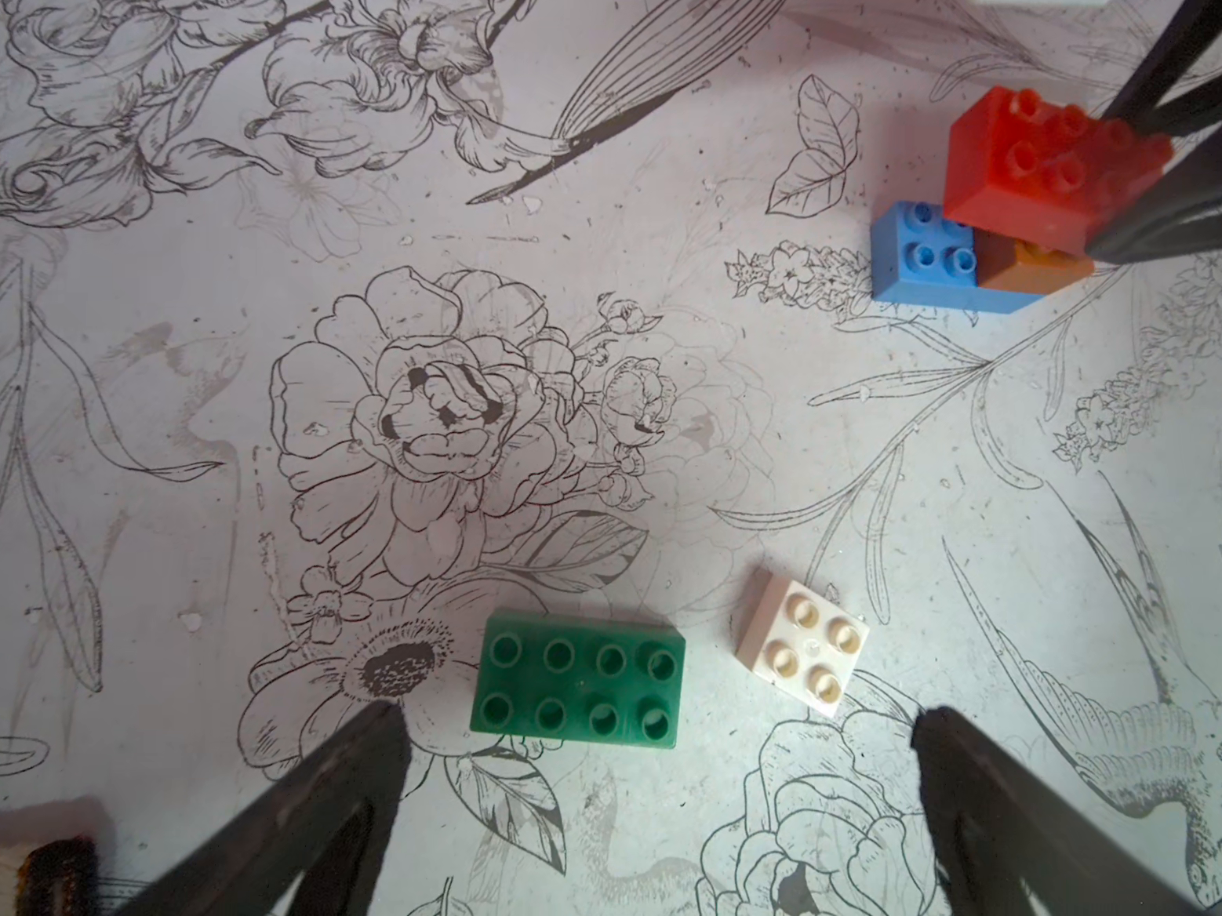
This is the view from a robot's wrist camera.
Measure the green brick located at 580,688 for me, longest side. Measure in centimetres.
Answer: 6.3
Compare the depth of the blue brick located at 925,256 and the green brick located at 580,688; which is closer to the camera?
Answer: green brick
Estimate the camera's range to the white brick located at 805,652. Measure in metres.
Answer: 0.177
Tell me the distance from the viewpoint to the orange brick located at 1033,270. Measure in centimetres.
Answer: 19.2
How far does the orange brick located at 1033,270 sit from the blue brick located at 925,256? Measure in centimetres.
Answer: 3.7
